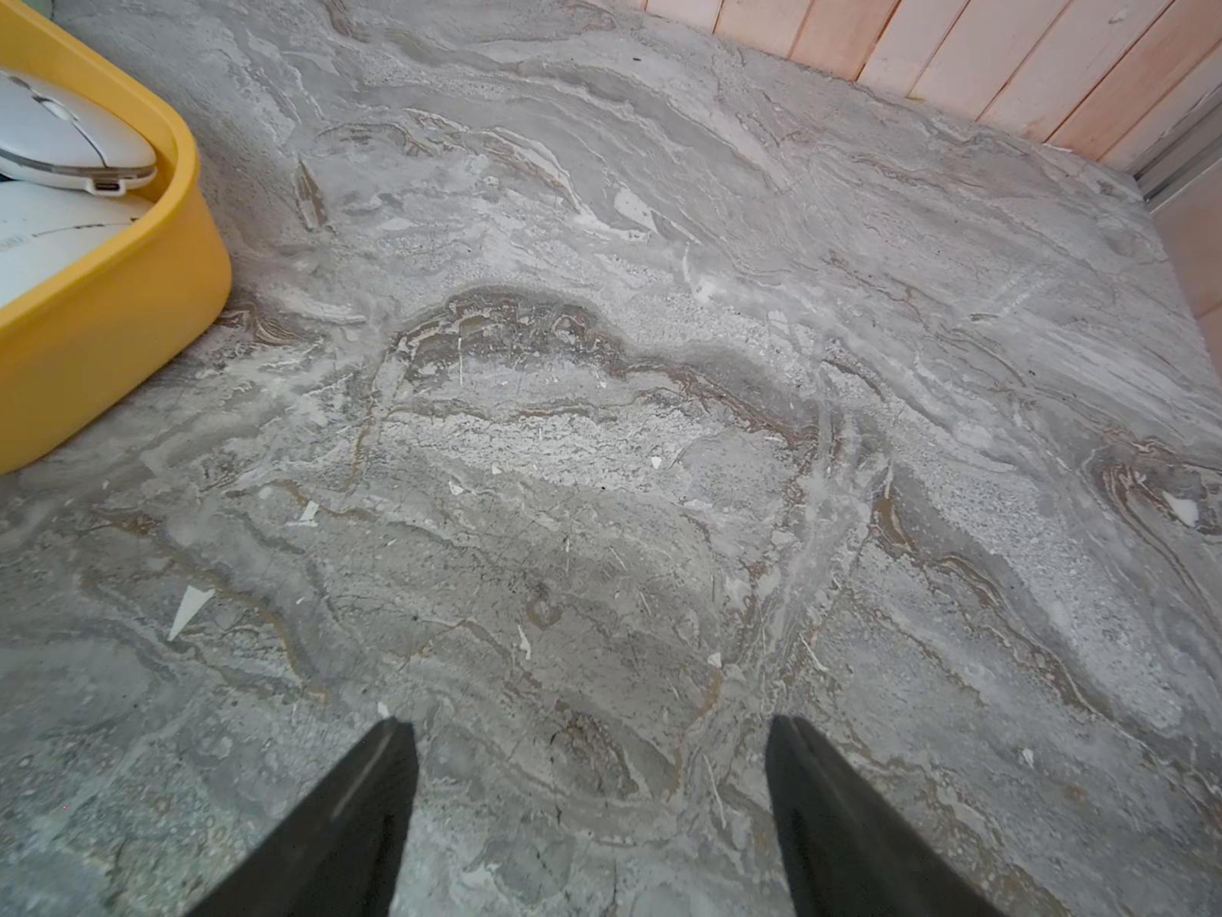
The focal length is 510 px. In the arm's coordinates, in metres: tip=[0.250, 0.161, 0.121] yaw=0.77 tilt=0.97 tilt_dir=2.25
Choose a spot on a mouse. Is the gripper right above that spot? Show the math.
Mouse: pixel (32, 128)
Spot straight below the gripper: (556, 746)
Offset right in the image ≈ -0.207 m
Offset up in the image ≈ 0.184 m
Image right, in the arm's axes = (cos(yaw), sin(yaw)) = (cos(0.77), sin(0.77)) = (0.718, 0.696)
Image up, in the arm's axes = (-sin(yaw), cos(yaw)) = (-0.696, 0.718)
Move = offset right × image right + offset up × image up = -0.207 × (0.718, 0.696) + 0.184 × (-0.696, 0.718) = (-0.277, -0.012) m
Target = tip + move = (0.250, 0.161) + (-0.277, -0.012) = (-0.027, 0.149) m
Length of the move = √((-0.277)² + (-0.012)²) = 0.277 m
Lined up (within 0.02 m)? 0.277 ≥ 0.02, so no
